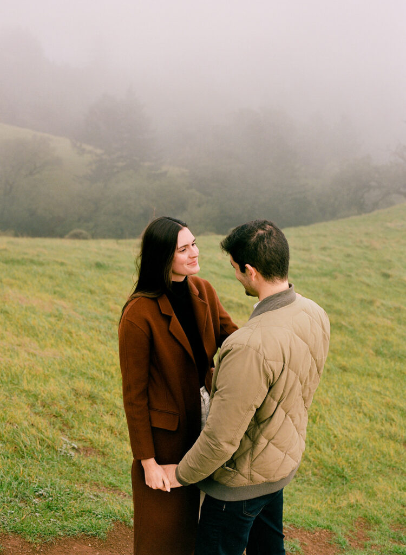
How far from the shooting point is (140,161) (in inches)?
2163

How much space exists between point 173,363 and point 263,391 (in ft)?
1.94

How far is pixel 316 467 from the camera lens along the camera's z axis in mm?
6051

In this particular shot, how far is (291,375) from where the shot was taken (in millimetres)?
1858

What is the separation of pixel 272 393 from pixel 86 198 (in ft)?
179

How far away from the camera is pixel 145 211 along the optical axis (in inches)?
2143

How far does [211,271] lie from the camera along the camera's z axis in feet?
55.0

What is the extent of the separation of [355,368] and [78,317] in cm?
684

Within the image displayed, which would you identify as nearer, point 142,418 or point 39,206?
point 142,418

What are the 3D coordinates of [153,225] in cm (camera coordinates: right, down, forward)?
(-26, -28, 225)

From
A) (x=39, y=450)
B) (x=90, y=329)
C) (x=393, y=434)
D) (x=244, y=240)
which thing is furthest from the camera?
(x=90, y=329)

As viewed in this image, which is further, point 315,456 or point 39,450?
point 315,456

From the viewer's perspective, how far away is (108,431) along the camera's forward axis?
18.3 ft

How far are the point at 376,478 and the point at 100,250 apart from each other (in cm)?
1431

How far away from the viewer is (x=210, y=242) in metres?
22.6

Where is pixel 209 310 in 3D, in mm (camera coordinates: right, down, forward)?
(36, 192, 2443)

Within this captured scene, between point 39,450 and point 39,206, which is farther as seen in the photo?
point 39,206

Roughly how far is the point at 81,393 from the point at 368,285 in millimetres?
14583

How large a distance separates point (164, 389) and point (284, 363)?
717 millimetres

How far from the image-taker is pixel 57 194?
172 ft

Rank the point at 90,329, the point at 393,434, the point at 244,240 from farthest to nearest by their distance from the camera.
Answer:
the point at 90,329 → the point at 393,434 → the point at 244,240

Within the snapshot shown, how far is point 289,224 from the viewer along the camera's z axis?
57.7 m

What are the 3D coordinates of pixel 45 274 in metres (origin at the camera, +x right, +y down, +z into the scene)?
(-4.68, -0.09, 12.55)
